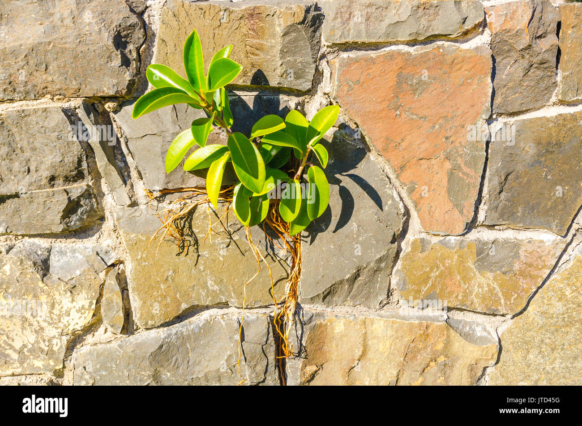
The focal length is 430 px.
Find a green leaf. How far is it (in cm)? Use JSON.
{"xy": [160, 100], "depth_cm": 52.2}
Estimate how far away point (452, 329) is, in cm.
66.9
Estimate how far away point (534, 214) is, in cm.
64.5
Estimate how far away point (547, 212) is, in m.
0.64
